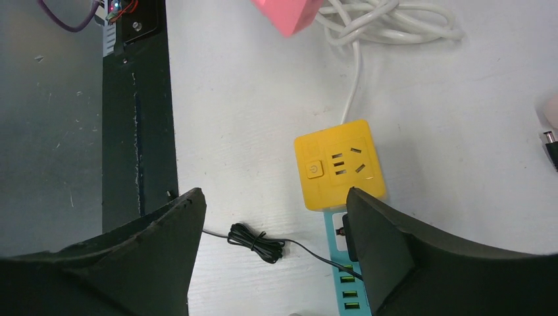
### First claim: the yellow socket block at <337, 162> is not nearer the camera than the pink plug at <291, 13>. Second claim: the pink plug is not nearer the camera than the yellow socket block at <337, 162>. Which is accurate, the second claim or the first claim?
the first claim

### If the gripper moved left, as seen from its wrist camera, would that carry it toward the yellow socket block at <337, 162>?
no

### Would it be incorrect to say the pink plug sits farther from the lens than the yellow socket block at <337, 162>?
yes

